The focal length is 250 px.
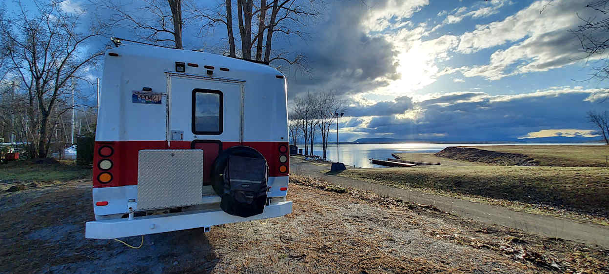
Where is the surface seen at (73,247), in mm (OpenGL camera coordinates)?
(-3563, -1714, -3876)

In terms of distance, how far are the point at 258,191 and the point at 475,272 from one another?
2935mm

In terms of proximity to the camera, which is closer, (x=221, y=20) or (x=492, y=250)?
(x=492, y=250)

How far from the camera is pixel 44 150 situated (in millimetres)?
16862

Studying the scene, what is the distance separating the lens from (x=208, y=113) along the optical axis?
3704 mm

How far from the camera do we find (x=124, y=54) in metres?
3.22

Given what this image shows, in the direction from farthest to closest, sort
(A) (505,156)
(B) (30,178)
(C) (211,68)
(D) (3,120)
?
1. (A) (505,156)
2. (D) (3,120)
3. (B) (30,178)
4. (C) (211,68)

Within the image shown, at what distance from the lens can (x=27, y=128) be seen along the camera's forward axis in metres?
16.9

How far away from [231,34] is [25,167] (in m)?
14.3

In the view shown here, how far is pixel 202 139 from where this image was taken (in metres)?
3.63

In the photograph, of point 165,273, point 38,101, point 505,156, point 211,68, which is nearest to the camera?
point 165,273

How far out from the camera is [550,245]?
4.22 metres

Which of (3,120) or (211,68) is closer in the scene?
(211,68)

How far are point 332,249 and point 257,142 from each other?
2004 mm

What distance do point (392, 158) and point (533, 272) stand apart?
49935mm

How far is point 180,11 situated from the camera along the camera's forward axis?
11992 mm

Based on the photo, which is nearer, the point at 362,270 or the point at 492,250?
the point at 362,270

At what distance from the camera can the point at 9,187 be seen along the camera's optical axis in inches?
336

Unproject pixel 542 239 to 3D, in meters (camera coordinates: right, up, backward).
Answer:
(4.29, -1.85, -4.53)

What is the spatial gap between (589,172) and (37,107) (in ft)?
103

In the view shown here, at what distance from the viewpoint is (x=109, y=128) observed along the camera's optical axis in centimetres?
306

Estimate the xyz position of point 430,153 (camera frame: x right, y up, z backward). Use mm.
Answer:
(31417, -4081, -62619)

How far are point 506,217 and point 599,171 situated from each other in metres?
8.17
